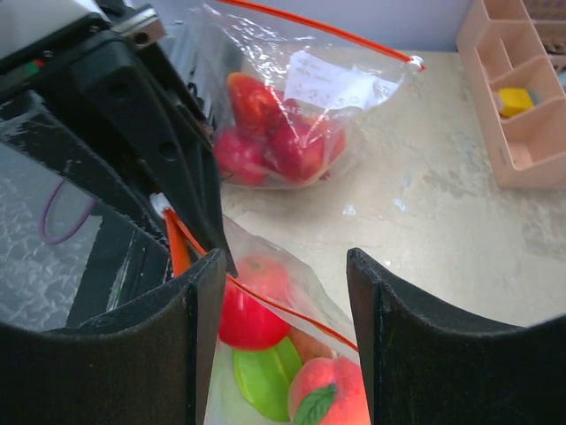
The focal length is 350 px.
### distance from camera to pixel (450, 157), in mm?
Approximately 506 mm

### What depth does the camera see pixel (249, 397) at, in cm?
Approximately 32.2 cm

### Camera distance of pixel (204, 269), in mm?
Approximately 114 mm

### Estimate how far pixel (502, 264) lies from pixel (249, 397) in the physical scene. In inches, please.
Approximately 13.4 in

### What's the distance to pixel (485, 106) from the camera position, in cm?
Approximately 52.0 cm

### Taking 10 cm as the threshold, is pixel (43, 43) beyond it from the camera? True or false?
True

